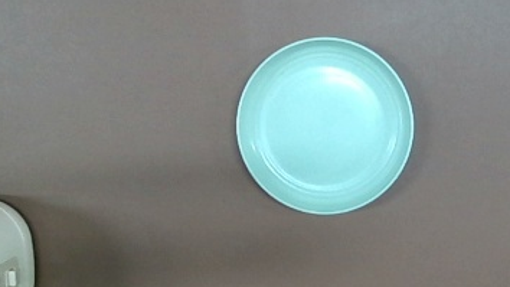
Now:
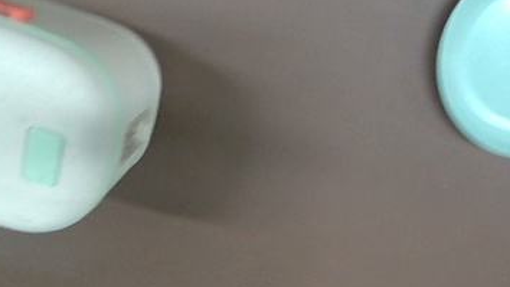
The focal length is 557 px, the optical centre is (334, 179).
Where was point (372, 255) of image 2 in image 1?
out of view
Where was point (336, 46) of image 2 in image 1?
[163, 165]
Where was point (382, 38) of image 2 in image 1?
[197, 147]
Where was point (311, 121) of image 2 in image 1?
[164, 232]
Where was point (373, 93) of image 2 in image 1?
[206, 193]
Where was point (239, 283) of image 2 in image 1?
out of view
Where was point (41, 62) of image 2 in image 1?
out of view
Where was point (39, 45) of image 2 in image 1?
out of view
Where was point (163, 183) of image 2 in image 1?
out of view
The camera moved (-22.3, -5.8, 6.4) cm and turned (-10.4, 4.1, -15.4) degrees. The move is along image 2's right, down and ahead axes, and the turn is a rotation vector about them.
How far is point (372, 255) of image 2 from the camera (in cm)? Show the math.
In image 1: out of view, so can't triangulate
Depth ≈ 64.6 cm
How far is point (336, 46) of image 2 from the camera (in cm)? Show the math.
In image 1: (163, 165)
Lens distortion: small
Without the rotation = (163, 165) rotated by (10.4, -4.1, 15.4) degrees = (137, 8)
Parallax in x = 137 − 336 = -199 px
Pixels from centre = 137 − 334 = -197 px
Depth = (focal length × move right − pixels from centre × move ahead) / parallax = (557 × (-22.3) − (-197) × 6.4) / (-199) = (-12421.1 − (-1260.8)) / (-199) = -11160.3 / (-199) = 56.1 cm
